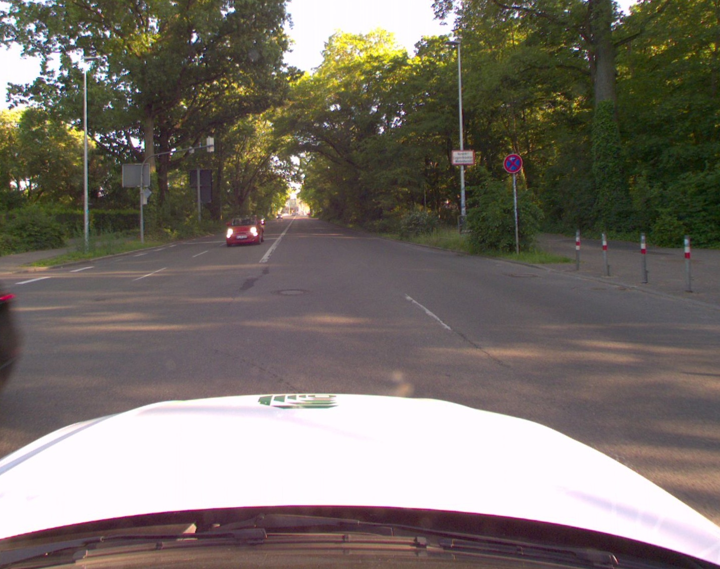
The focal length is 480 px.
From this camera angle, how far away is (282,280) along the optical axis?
10774 mm

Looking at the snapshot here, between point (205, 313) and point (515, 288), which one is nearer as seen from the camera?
point (205, 313)

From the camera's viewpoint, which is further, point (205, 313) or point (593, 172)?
point (593, 172)

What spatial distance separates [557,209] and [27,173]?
49.1m

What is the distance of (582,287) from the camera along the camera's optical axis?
10.1 meters

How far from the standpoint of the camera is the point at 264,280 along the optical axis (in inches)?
416

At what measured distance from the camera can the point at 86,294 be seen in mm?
9536

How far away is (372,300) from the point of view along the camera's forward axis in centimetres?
857

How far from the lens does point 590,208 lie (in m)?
22.6

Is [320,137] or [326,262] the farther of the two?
[320,137]

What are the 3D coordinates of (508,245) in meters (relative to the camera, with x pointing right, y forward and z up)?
(4.77, 16.91, 1.35)

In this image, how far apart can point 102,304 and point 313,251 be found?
37.0ft

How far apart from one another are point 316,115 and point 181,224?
15459mm

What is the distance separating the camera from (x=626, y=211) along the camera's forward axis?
21155 mm

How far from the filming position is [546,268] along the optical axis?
13.3 m

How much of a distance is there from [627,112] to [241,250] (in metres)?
17.3

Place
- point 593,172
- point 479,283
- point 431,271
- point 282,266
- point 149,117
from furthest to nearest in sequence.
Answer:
point 149,117 > point 593,172 > point 282,266 > point 431,271 > point 479,283

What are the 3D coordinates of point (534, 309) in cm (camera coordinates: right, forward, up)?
(256, 791, -33)

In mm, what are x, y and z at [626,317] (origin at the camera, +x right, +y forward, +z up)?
(3645, 7538, -394)

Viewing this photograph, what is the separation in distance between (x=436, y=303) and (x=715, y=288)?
514 centimetres

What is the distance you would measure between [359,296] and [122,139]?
1132 inches

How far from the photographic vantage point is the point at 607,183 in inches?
859

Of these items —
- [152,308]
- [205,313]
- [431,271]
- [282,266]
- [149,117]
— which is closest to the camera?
[205,313]
